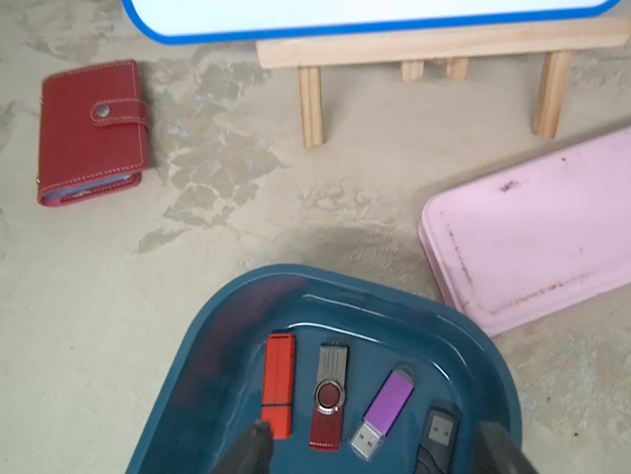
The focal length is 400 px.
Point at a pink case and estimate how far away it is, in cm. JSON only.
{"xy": [570, 224], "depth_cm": 25.3}
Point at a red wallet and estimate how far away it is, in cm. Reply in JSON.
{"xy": [92, 113], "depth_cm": 31.2}
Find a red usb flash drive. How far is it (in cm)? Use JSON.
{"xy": [282, 343], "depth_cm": 25.0}
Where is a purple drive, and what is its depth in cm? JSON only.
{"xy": [397, 390], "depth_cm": 24.0}
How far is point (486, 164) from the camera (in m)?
0.31
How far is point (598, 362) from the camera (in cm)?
25.1
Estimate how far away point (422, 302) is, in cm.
20.2
